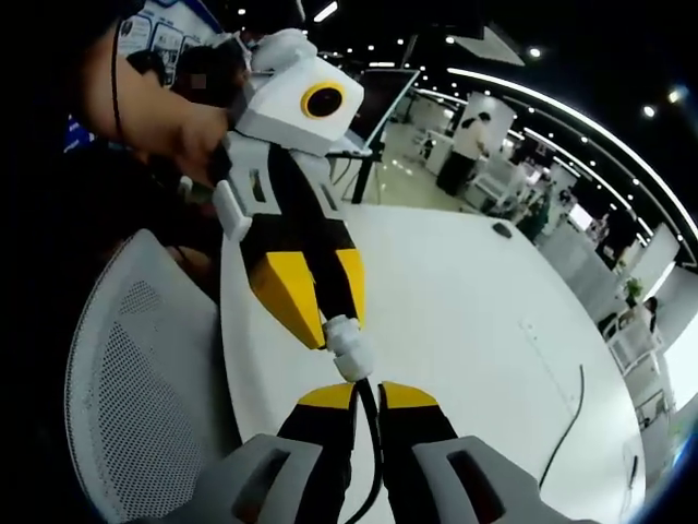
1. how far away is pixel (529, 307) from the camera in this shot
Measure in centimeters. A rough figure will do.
50 cm.
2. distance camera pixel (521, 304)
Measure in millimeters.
502 mm.
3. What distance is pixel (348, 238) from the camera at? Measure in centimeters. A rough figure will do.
14 cm.
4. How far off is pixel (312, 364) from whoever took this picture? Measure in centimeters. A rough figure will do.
28 cm.
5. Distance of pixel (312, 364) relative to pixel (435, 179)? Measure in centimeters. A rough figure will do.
399 cm.
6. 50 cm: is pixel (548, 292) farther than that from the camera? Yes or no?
Yes.
